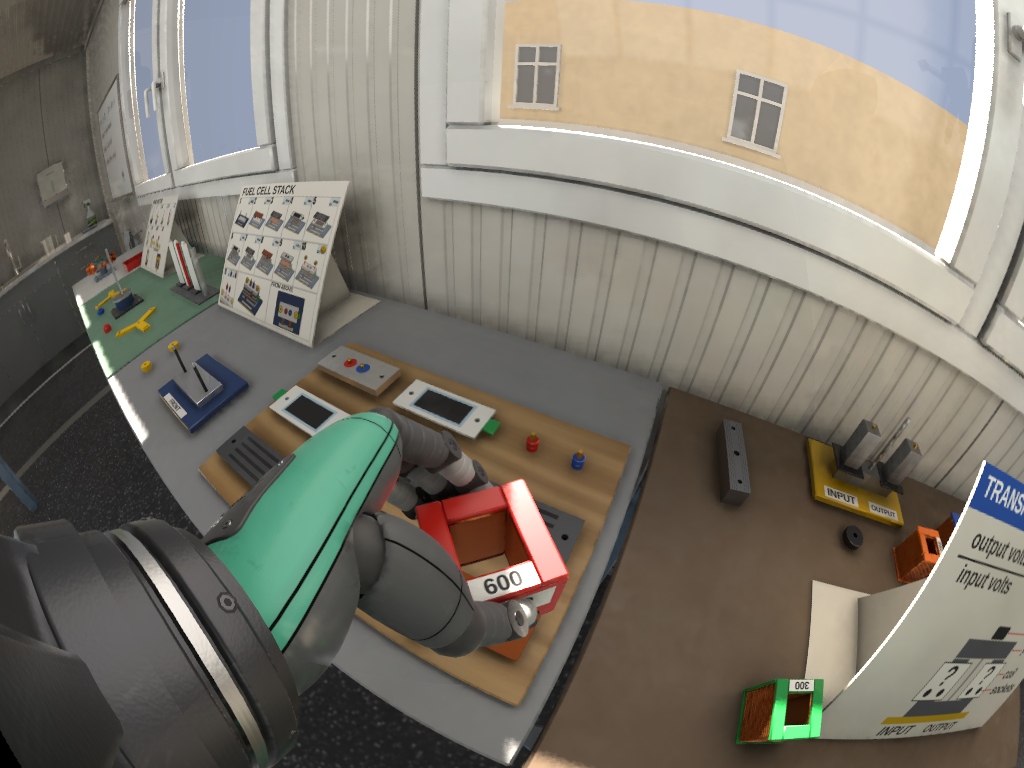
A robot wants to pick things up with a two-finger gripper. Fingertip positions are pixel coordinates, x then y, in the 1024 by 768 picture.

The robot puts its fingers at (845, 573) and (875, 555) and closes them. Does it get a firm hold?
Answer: No

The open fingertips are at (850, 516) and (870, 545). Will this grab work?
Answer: No

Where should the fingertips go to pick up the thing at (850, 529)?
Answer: [[839, 525], [859, 556]]

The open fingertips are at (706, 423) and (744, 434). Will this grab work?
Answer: No

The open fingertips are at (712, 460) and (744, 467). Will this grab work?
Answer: Yes

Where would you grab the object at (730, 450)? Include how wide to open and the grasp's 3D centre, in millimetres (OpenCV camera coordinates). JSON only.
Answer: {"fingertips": [[707, 470], [750, 476]], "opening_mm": 68, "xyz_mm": [287, 118, 444]}

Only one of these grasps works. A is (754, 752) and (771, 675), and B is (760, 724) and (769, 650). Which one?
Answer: A

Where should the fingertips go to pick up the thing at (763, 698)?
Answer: [[773, 752], [782, 675]]

